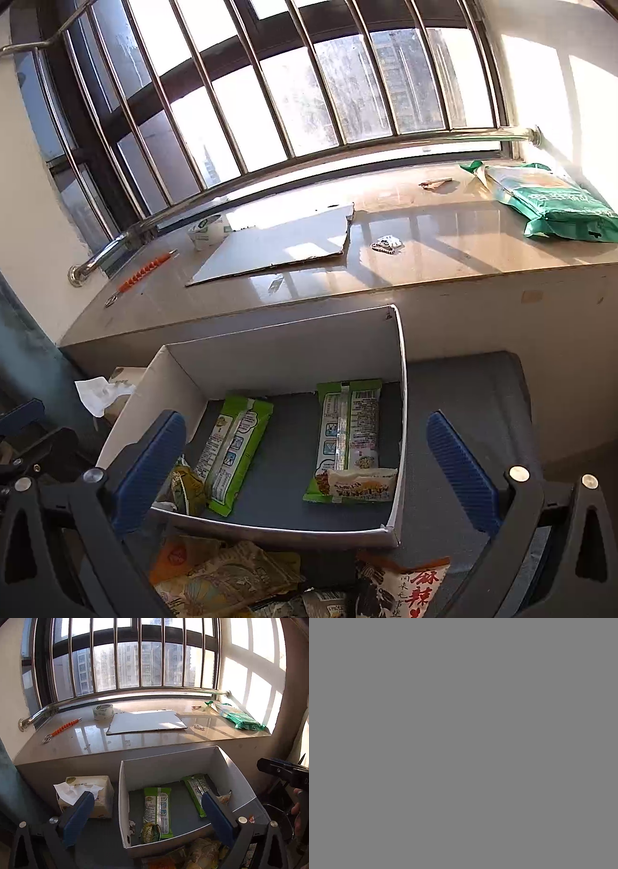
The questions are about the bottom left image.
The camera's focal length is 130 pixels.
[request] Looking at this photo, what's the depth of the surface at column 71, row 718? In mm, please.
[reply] The camera is 579 mm from the surface at column 71, row 718.
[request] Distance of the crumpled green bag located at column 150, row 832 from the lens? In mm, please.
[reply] Its depth is about 248 mm.
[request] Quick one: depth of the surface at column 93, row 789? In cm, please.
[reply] It's 26.8 cm away.
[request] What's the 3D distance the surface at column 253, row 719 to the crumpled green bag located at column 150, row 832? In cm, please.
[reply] Roughly 70.6 cm.
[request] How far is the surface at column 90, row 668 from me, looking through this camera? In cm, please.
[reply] Estimated at 56.0 cm.
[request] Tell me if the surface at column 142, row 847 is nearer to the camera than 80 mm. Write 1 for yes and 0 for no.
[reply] 0
